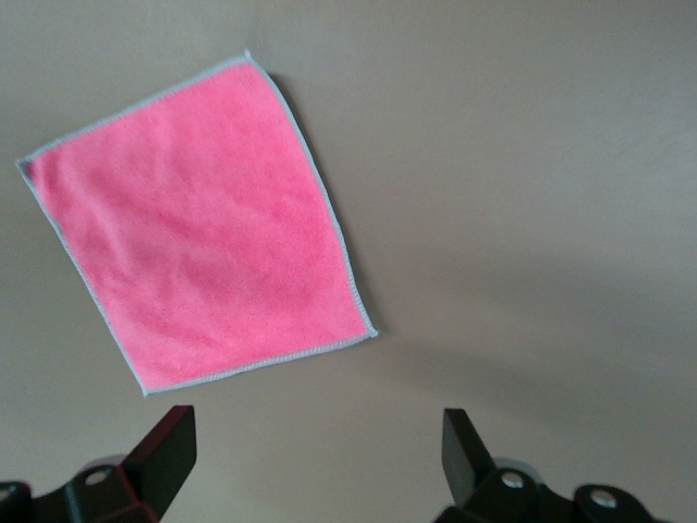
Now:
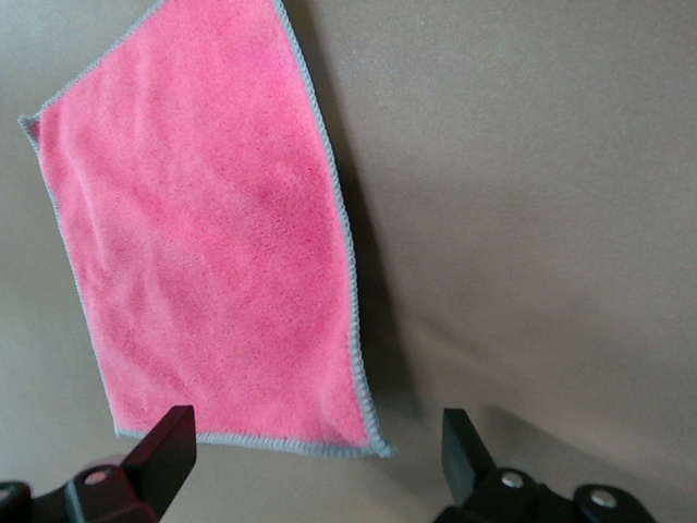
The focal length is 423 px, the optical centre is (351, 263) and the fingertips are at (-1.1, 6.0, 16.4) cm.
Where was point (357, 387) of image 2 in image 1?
[358, 306]
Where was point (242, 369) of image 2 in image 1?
[264, 320]
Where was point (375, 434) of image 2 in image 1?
[370, 326]
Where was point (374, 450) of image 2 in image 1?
[369, 335]
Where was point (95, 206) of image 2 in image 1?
[120, 229]
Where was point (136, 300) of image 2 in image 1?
[164, 292]
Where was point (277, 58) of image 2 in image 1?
[281, 134]
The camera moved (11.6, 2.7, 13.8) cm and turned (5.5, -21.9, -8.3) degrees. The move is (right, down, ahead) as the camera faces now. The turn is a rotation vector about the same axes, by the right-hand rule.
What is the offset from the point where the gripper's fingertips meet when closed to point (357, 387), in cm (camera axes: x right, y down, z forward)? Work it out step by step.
In image 1: (358, 306)
Lens distortion: small
Without the rotation = (358, 306) rotated by (-5.5, 21.9, 8.3) degrees = (520, 366)
Parallax in x = 520 − 357 = 163 px
Pixels from centre = 520 − 351 = 169 px
Depth = (focal length × move right − pixels from centre × move ahead) ÷ parallax = (423 × 11.6 − 169 × 13.8) ÷ 163 = (4906.8 − 2332.2) ÷ 163 = 2574.6 ÷ 163 = 15.8 cm
Right of the camera = (x − centre x) × depth ÷ focal length = (357 − 351) × 15.8 ÷ 423 = 0.2 cm
Down from the camera = (y − centre y) × depth ÷ focal length = (387 − 263) × 15.8 ÷ 423 = 4.6 cm
From the fingertips = (right, down, depth) − fingertips = (0.2, 4.6, 15.8) − (-1.1, 6.0, 16.4) = (1.3, -1.4, -0.6) cm
If I closed now, would that point be between the fingertips? maybe
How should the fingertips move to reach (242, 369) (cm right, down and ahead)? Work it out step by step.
In image 1: (264, 320)
Lens distortion: small
Without the rotation = (264, 320) rotated by (-5.5, 21.9, 8.3) degrees = (417, 360)
Parallax in x = 417 − 242 = 175 px
Pixels from centre = 417 − 351 = 66 px
Depth = (focal length × move right − pixels from centre × move ahead) ÷ parallax = (423 × 11.6 − 66 × 13.8) ÷ 175 = (4906.8 − 910.8) ÷ 175 = 3996 ÷ 175 = 22.8 cm
Right of the camera = (x − centre x) × depth ÷ focal length = (242 − 351) × 22.8 ÷ 423 = -5.9 cm
Down from the camera = (y − centre y) × depth ÷ focal length = (369 − 263) × 22.8 ÷ 423 = 5.7 cm
From the fingertips = (right, down, depth) − fingertips = (-5.9, 5.7, 22.8) − (-1.1, 6.0, 16.4) = (-4.8, -0.3, 6.4) cm
If I closed now, would that point be between the fingertips? no
